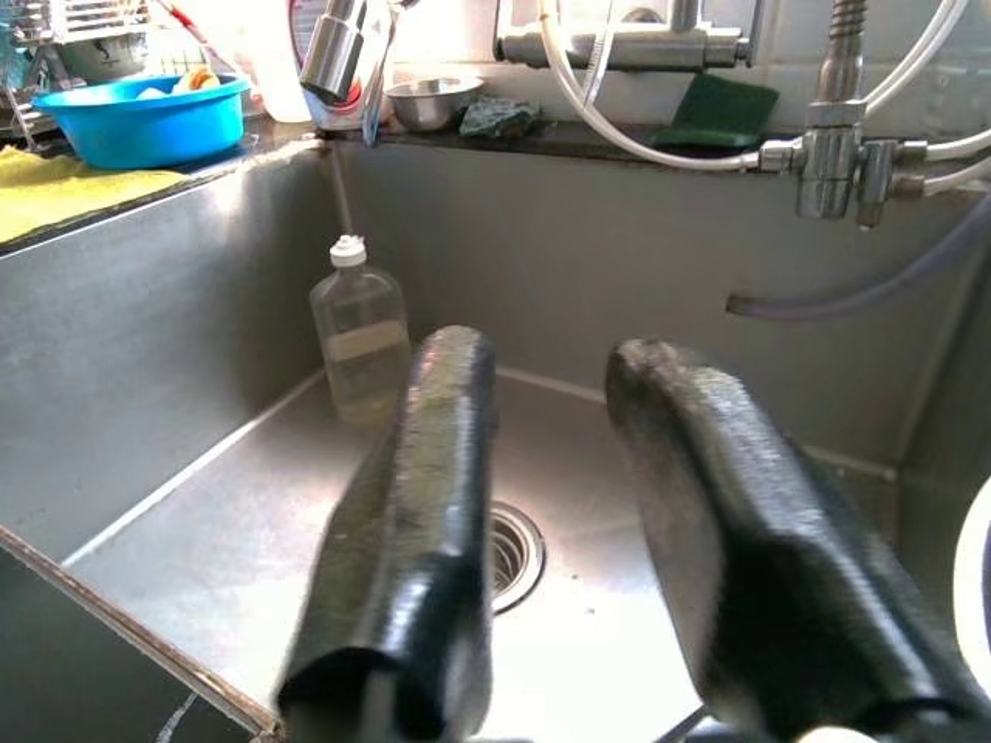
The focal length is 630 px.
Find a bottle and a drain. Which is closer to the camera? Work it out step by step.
Bottle: at (360, 313), depth: about 51.6 cm
Drain: at (517, 542), depth: about 43.7 cm
Comparison: 43.7 < 51.6
Closer: drain
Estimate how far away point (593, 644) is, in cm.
37.3
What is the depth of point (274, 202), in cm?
53.2
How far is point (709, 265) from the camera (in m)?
0.441
